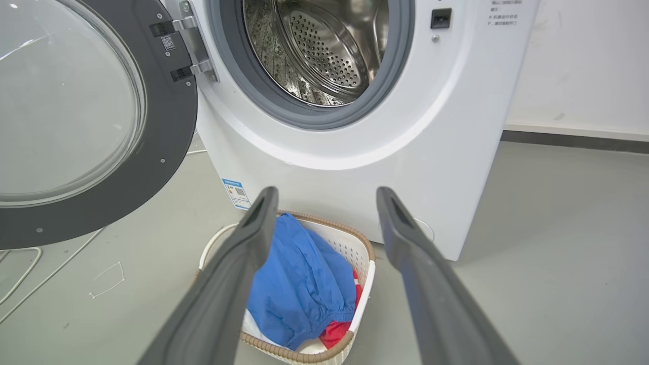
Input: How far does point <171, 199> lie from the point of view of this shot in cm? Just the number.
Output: 90.5
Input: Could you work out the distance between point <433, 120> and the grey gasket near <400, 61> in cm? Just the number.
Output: 9.6
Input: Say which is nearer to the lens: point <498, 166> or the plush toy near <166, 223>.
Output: Not in the image
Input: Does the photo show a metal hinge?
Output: Yes
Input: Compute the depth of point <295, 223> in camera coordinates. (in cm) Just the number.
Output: 50.7
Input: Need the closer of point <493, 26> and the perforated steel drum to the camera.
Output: point <493, 26>
